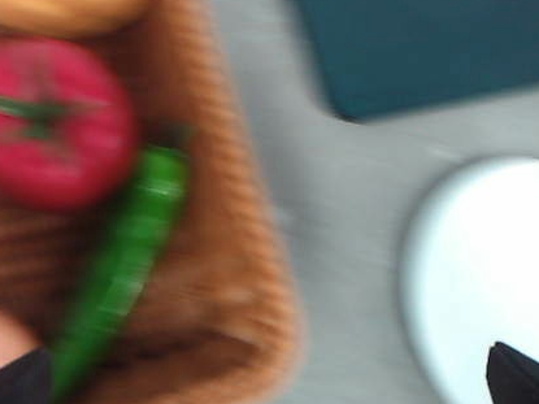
[request] Determine the left-right offset of the dark rectangular tray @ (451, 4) from the fingertips.
(A) left 12.8 cm
(B) right 12.8 cm
[reply] B
[request] Is the target, the white plate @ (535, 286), left or right of where the fingers are?
(A) right
(B) left
[reply] A
[request] In the hand cam, gripper up or down to aim squarely at the tomato?
(A) down
(B) up
[reply] B
[request] How far must the fingertips go to be at the wicker basket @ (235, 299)?
(A) 18.0 cm
(B) 64.2 cm
(C) 34.0 cm
(D) 9.5 cm
[reply] A
